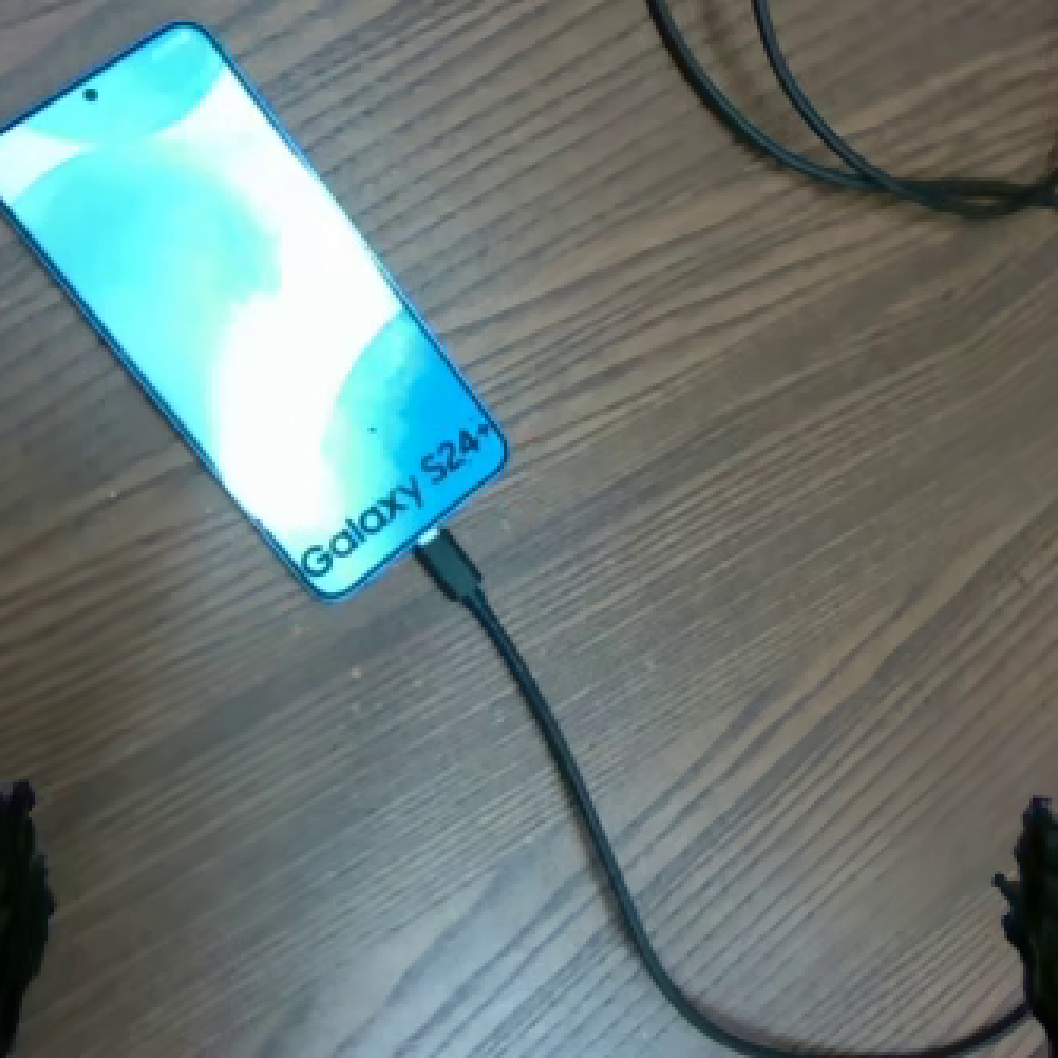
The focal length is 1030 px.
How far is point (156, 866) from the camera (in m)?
0.297
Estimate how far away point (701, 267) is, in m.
0.347
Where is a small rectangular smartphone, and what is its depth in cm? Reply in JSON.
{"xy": [150, 182], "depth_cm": 28.2}
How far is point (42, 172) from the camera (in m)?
0.274
